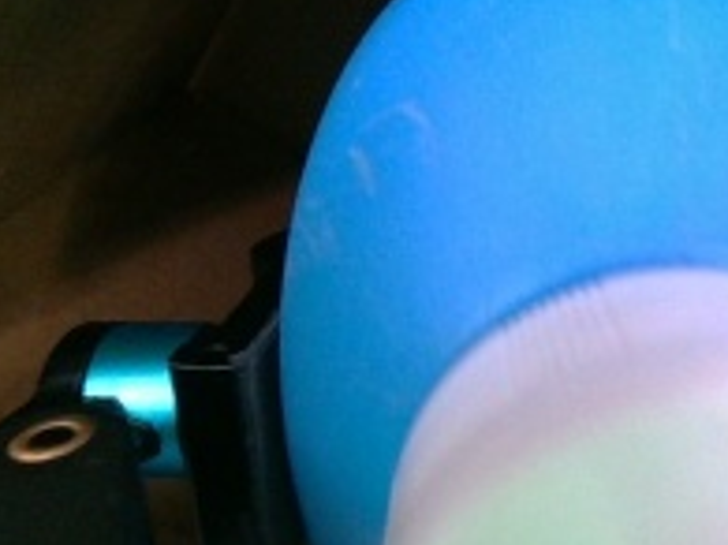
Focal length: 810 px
Depth of point (91, 1) from the viewer?
0.11 m

Depth of point (207, 184) from the viewer?
0.18 m

Depth of point (588, 162) from the viewer?
0.07 m

Depth of point (177, 95) from the viewer?
0.21 m

Depth of point (20, 188) from the viewer?
0.13 m

